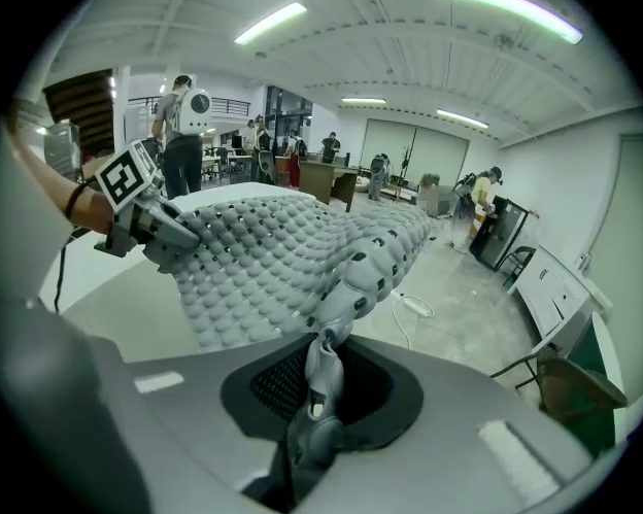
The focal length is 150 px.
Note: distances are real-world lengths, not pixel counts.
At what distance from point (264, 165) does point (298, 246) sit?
10.455 feet

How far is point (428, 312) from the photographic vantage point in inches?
36.25

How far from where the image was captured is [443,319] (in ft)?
2.93

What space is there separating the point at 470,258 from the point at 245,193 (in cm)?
293.2

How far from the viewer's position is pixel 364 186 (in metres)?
4.51

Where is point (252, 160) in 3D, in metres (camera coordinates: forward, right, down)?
(2.667, -1.382, -1.924)

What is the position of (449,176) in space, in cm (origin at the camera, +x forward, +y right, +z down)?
(354.8, 389.6, -246.9)

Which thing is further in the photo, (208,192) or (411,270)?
(411,270)

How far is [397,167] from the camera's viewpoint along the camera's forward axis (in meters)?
4.40

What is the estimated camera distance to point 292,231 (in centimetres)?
24.2

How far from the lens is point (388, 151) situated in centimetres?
429.9

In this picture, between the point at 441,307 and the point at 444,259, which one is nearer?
the point at 441,307

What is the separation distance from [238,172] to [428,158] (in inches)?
209.02

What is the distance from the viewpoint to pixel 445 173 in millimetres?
3587

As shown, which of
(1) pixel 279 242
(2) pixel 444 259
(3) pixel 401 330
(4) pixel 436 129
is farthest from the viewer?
(4) pixel 436 129

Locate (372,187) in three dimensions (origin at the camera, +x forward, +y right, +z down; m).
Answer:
(3.813, 1.355, -1.854)

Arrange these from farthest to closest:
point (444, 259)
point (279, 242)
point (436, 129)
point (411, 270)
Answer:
1. point (436, 129)
2. point (444, 259)
3. point (411, 270)
4. point (279, 242)

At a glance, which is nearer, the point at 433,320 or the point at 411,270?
the point at 433,320

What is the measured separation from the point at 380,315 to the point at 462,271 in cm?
144.5

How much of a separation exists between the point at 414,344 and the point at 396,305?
0.985 ft

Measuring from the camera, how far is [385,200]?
13.672ft

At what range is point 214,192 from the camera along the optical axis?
35.49 inches

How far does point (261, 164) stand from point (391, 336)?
10.746ft
